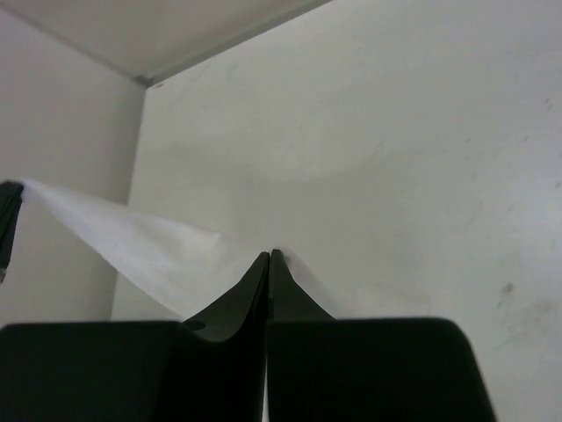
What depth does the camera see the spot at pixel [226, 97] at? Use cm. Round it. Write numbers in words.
Sixty-four centimetres.
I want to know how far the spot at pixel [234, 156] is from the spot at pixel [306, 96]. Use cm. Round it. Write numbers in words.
Sixteen centimetres.
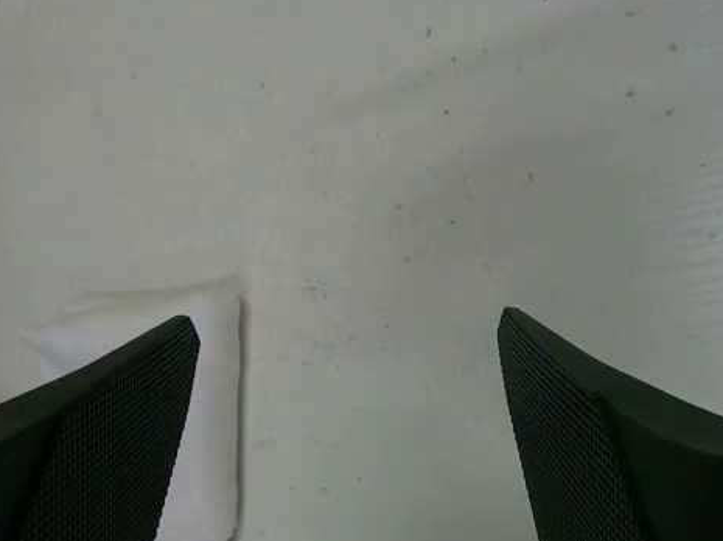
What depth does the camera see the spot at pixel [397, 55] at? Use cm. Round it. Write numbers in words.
Twenty-seven centimetres.
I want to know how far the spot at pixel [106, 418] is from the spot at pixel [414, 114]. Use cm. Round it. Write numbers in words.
Nineteen centimetres.
